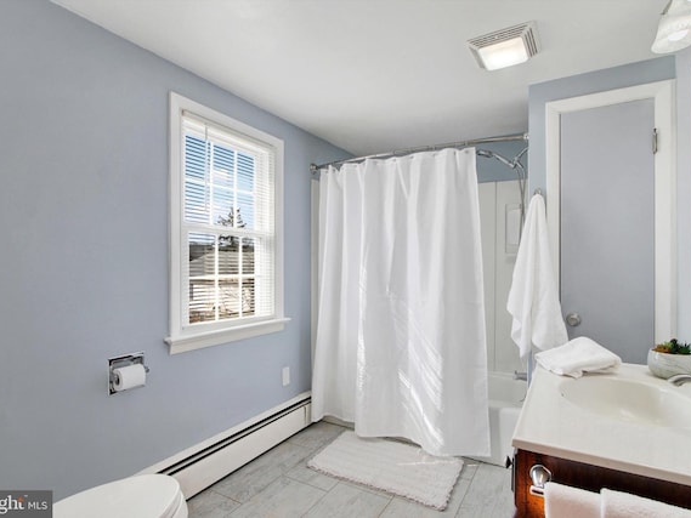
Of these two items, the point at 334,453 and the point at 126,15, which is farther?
the point at 334,453

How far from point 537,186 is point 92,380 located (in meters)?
2.42

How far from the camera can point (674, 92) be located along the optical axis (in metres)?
1.73

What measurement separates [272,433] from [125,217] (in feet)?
5.41

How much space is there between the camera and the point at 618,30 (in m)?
1.59

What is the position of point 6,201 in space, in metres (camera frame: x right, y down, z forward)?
(-1.25, -0.21, 1.40)

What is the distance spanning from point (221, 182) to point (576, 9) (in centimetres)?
195

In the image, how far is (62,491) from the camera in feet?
5.01

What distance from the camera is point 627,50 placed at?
1.73 meters

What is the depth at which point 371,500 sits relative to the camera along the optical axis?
194 centimetres

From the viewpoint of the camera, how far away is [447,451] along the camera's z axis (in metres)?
2.28

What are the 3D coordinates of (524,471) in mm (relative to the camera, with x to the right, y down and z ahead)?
(466, 553, 943)

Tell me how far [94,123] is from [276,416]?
2009 millimetres

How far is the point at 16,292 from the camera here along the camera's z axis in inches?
55.9

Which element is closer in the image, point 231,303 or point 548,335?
point 548,335

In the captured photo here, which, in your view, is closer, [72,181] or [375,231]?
[72,181]

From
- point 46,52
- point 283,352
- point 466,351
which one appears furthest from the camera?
point 283,352

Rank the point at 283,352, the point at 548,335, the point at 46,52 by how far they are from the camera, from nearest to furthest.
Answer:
1. the point at 46,52
2. the point at 548,335
3. the point at 283,352

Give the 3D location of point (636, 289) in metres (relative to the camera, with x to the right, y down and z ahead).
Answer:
(1.45, 0.15, 1.79)

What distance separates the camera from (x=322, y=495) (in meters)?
1.99

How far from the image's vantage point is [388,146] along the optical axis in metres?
3.37

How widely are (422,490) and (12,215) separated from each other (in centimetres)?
226

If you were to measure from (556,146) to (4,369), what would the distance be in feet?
8.84
